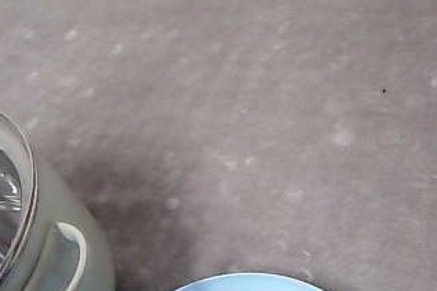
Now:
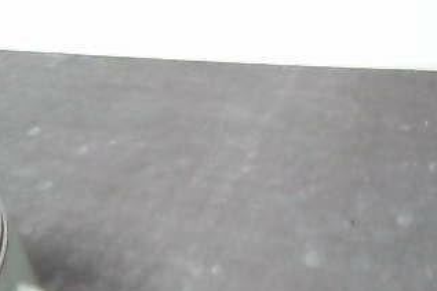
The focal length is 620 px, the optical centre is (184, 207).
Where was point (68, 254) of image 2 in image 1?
[114, 161]
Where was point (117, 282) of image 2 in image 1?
[160, 184]
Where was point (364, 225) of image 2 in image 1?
[396, 93]
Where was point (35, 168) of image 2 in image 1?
[76, 76]
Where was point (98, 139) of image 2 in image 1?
[131, 35]
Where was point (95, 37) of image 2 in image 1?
out of view
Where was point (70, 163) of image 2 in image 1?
[108, 65]
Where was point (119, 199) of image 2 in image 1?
[156, 98]
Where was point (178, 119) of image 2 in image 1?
out of view
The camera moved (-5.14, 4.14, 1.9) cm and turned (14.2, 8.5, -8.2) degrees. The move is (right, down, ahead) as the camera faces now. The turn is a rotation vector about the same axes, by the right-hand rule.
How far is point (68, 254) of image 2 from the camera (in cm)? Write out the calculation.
In image 1: (114, 161)
Lens distortion: small
Corrected for the turn = (114, 161) rotated by (-14.2, -8.5, 8.2) degrees = (14, 300)
Shift in x = 14 − 68 = -54 px
Pixels from centre = 14 − 184 = -170 px
Depth = (focal length × move right − pixels from centre × move ahead) ÷ shift = (620 × (-5.14) − (-170) × 1.9) ÷ (-54) = (-3186.8 − (-323)) ÷ (-54) = -2863.8 ÷ (-54) = 53.0 cm
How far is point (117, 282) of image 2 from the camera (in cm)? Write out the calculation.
In image 1: (160, 184)
Lens distortion: small
Corrected for the turn = (160, 184) rotated by (-14.2, -8.5, 8.2) degrees = (57, 330)
Shift in x = 57 − 117 = -60 px
Pixels from centre = 57 − 184 = -127 px
Depth = (focal length × move right − pixels from centre × move ahead) ÷ shift = (620 × (-5.14) − (-127) × 1.9) ÷ (-60) = (-3186.8 − (-241.3)) ÷ (-60) = -2945.5 ÷ (-60) = 49.1 cm
